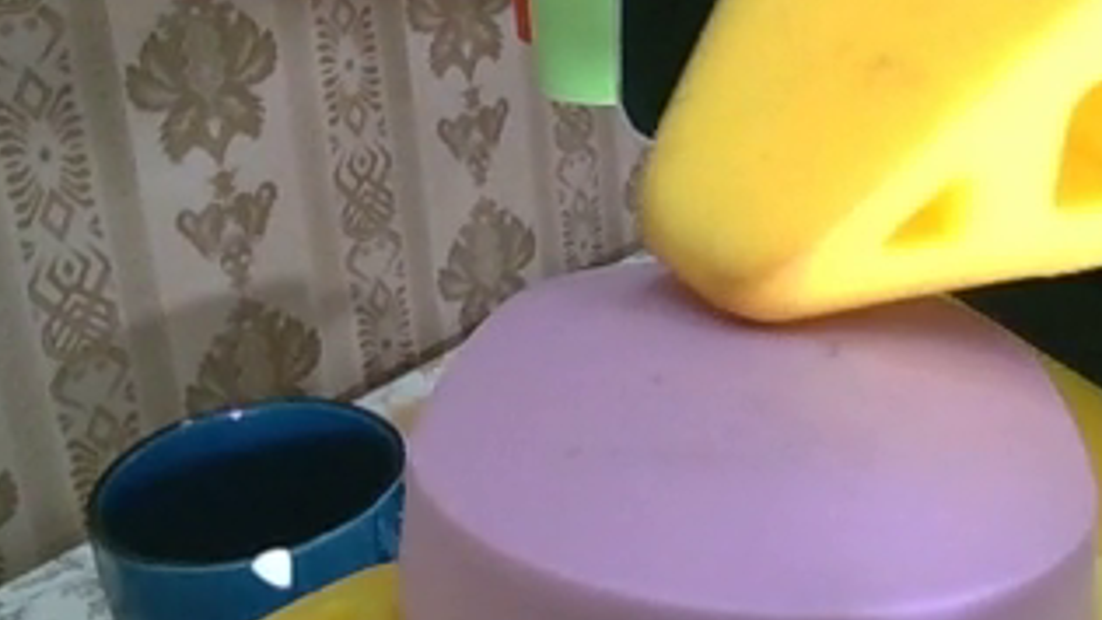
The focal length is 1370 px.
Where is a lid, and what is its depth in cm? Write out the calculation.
Position in the image: (708, 537)
Edge pixels: (412, 481), (1089, 569)
Apparent size = √((1089 − 412)² + (569 − 481)²) = 683 px
Physical size ≈ 3.4 cm
Depth = focal length × physical size / apparent size = 1370 × 3.4 / 683 = 6.8 cm
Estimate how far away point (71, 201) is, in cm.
50.8
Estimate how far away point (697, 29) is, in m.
0.196
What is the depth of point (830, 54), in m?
0.088
